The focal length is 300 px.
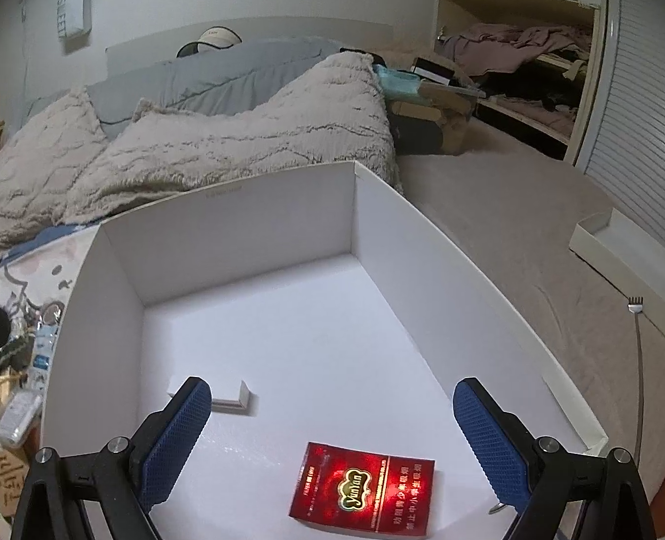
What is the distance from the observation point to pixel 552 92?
2.549 feet

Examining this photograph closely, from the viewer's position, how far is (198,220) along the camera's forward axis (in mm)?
268

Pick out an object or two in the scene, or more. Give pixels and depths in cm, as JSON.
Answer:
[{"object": "red pack", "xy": [363, 491], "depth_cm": 15.2}, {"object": "white container", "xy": [243, 233], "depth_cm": 29.6}]

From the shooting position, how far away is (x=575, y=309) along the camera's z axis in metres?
0.316

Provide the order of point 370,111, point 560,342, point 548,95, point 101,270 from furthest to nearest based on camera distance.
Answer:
point 548,95 → point 370,111 → point 560,342 → point 101,270

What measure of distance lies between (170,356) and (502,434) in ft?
0.903

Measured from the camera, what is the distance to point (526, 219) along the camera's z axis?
483 millimetres

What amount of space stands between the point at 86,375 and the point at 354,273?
27.7cm

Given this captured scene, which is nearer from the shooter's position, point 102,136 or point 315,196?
point 315,196

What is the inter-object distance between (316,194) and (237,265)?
4.41 inches

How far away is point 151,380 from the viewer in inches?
9.07

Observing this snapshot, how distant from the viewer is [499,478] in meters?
0.063

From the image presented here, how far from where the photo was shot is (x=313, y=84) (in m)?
0.506

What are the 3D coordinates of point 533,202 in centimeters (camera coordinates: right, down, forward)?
(43.1, -15.6, 54.4)

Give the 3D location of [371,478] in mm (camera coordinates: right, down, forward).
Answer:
(25, 131, 159)

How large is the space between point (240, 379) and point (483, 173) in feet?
2.212

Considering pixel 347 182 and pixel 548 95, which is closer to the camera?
pixel 347 182

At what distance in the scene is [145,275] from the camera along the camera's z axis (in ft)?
0.904
